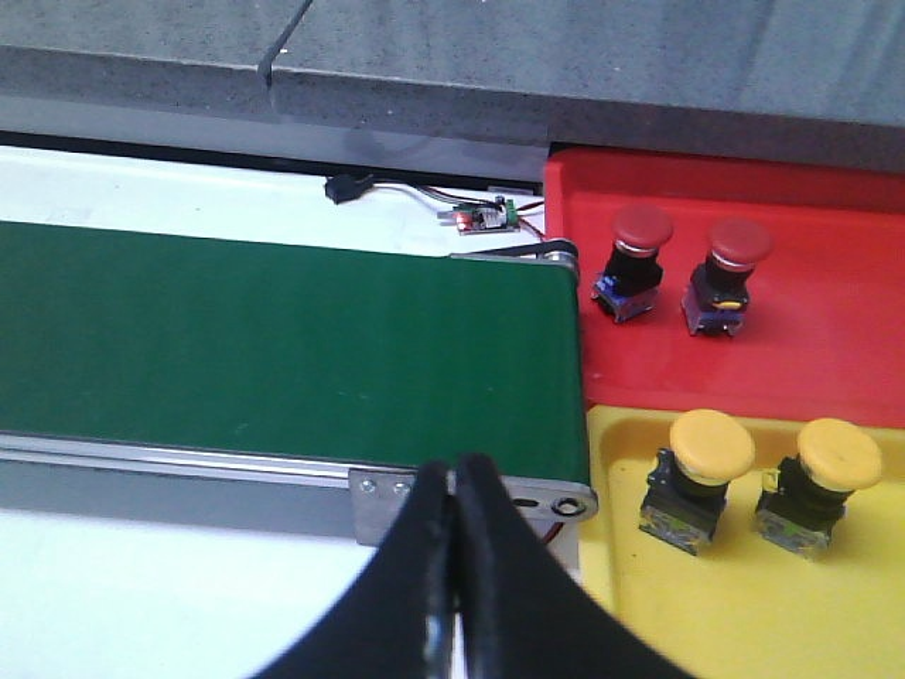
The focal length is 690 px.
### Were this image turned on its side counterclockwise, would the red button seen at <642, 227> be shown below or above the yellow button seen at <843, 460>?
below

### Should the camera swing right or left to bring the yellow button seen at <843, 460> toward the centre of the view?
right

